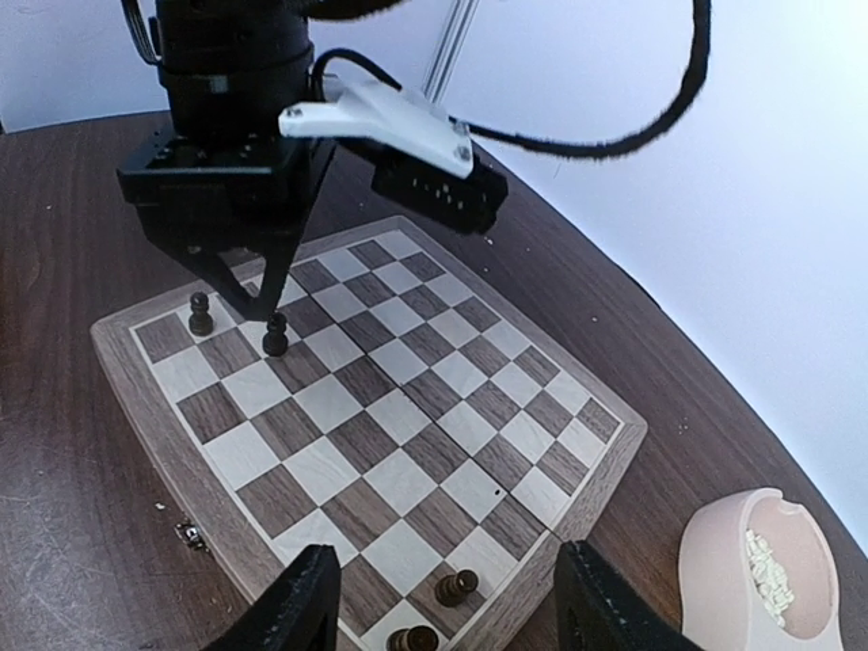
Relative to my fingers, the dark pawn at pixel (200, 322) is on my left.
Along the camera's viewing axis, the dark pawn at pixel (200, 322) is 249 millimeters out.
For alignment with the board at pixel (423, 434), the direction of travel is left.
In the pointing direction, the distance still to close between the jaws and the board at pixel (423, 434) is 151 millimeters.
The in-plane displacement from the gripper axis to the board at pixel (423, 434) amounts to 12 millimeters left and 78 millimeters down.
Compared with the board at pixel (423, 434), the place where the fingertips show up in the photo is lower.
